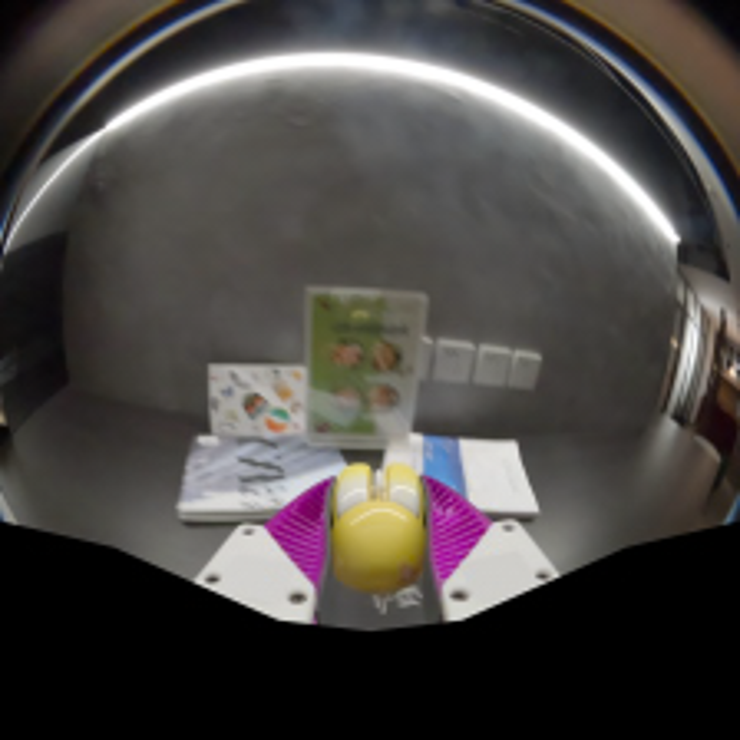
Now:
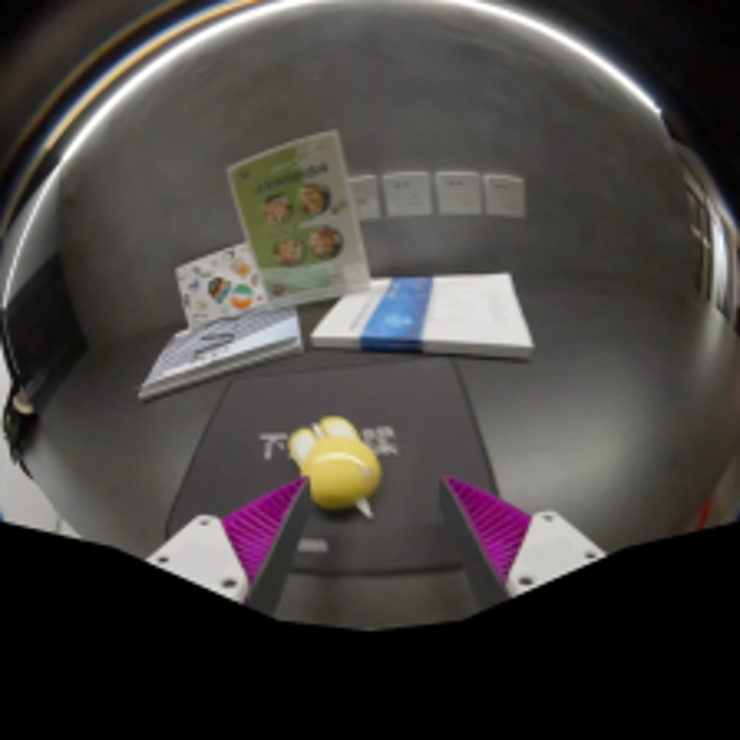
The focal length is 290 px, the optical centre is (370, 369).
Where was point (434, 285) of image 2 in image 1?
[461, 449]
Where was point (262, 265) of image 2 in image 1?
[314, 401]
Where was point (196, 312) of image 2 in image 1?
[224, 420]
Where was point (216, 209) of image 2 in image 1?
[269, 318]
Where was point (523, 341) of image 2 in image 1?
[532, 508]
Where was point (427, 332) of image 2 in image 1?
[471, 501]
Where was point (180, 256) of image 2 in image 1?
[211, 348]
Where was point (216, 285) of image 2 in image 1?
[252, 400]
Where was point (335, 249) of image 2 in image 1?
[389, 406]
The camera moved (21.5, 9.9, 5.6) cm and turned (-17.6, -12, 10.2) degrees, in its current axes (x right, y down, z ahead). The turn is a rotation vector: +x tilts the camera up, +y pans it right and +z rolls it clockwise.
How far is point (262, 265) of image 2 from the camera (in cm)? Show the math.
Same point in image 1: (314, 401)
Lens distortion: too large to triangulate
Depth by eye ≈ 50.2 cm
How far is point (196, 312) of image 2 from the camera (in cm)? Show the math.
Same point in image 1: (224, 420)
Lens distortion: too large to triangulate
Depth by eye ≈ 56.0 cm
